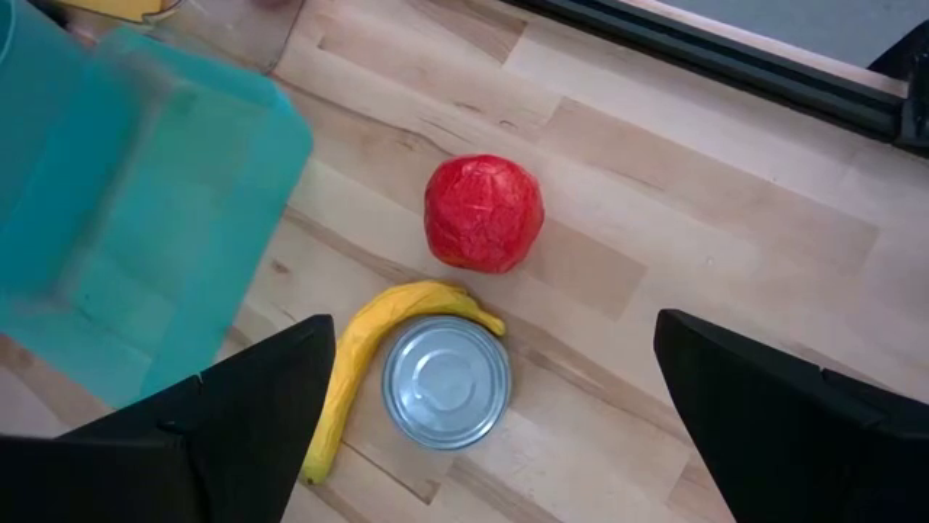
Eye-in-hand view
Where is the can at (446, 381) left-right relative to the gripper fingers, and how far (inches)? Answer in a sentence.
Taken left-right from the claw, the can at (446, 381) is located 0.8in to the left.
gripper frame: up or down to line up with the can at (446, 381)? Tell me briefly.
It's down in the gripper's frame.
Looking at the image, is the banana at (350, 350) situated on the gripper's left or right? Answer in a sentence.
The side of the gripper that the banana at (350, 350) is on is the left.
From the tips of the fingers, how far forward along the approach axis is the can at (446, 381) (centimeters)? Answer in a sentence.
The axial distance from the jaws to the can at (446, 381) is 16.8cm.
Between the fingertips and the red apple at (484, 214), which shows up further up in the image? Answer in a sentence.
In the image, the red apple at (484, 214) appears further up.
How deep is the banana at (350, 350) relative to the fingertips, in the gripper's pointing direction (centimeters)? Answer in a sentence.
The forward offset of the banana at (350, 350) from the gripper's fingertips along the tool axis is 18.6cm.
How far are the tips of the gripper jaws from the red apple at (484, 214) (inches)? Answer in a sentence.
The separation between the fingertips and the red apple at (484, 214) measures 6.8in.
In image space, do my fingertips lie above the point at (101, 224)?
No.
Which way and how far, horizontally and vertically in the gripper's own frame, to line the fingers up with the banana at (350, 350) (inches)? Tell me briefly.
You'd move 3.4in to the left and 4.5in down.
